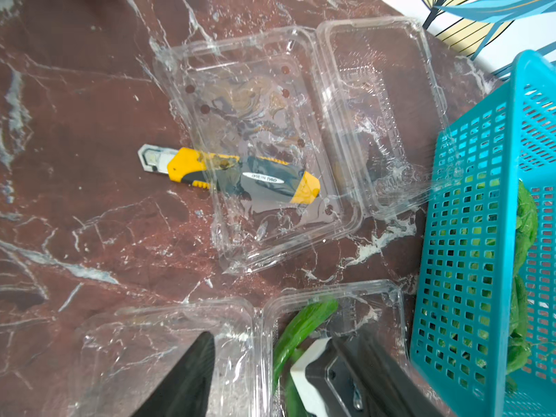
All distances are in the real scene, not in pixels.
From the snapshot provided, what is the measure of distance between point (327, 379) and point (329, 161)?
0.619 feet

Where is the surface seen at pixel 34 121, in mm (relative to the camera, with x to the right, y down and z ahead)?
(-180, -60, 177)

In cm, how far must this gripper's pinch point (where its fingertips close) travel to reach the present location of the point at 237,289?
12.7

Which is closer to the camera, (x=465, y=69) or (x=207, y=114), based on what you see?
(x=207, y=114)

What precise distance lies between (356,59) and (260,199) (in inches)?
8.03

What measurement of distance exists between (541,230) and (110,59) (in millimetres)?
558

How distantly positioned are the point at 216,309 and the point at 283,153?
0.500 feet

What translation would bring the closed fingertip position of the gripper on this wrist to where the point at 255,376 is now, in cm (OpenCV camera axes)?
(-2.3, 9.3, 11.8)

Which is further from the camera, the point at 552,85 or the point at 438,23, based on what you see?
the point at 438,23

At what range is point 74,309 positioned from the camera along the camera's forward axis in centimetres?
17.6

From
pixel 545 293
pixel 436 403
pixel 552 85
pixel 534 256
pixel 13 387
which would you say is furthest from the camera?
pixel 534 256

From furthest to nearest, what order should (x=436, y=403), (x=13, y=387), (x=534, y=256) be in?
(x=534, y=256) > (x=436, y=403) > (x=13, y=387)

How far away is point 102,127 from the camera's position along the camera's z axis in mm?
191

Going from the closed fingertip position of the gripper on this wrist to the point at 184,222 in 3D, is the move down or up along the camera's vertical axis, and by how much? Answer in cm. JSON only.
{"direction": "up", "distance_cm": 3.9}

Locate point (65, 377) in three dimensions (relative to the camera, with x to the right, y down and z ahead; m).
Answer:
(-0.152, 0.113, 0.171)

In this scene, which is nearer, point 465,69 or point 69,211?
point 69,211

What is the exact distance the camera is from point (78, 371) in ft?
0.569

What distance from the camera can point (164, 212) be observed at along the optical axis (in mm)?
201

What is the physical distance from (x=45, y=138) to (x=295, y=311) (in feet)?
0.804

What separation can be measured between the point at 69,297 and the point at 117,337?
0.044m

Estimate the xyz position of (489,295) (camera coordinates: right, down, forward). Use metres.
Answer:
(0.178, 0.069, 0.192)

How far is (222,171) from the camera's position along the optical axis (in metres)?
0.201

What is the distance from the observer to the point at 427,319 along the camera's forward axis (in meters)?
0.251

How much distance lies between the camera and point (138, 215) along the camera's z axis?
7.65 inches

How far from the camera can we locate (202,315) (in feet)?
0.668

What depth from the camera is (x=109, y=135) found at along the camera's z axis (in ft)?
0.631

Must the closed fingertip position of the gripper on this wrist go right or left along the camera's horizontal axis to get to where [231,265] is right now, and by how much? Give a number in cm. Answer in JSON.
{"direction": "left", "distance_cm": 4.5}
